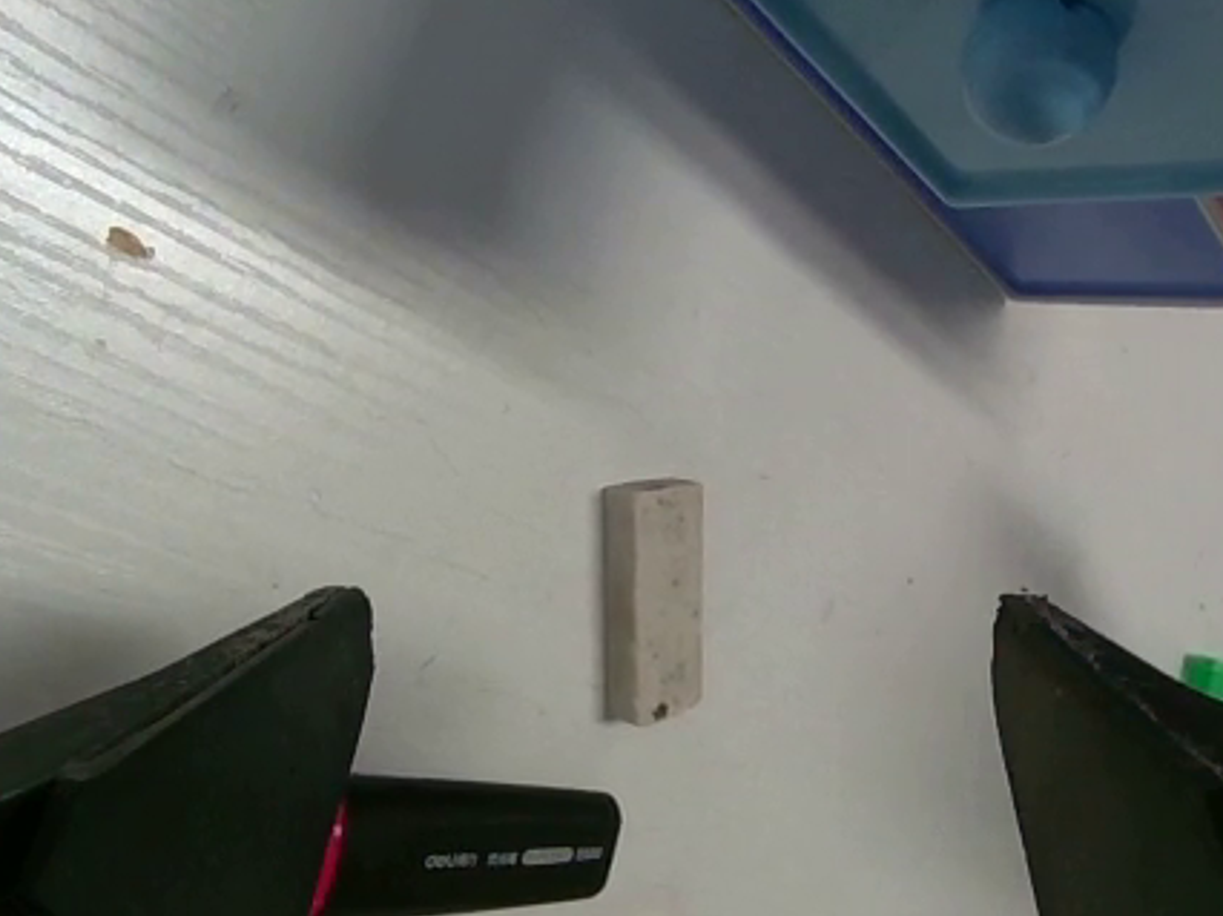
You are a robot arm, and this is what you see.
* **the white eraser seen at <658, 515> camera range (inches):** 10
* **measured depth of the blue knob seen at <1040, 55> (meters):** 0.13
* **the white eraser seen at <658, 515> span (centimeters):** 6
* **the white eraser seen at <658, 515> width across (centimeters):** 2
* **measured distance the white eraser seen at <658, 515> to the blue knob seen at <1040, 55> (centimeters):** 14
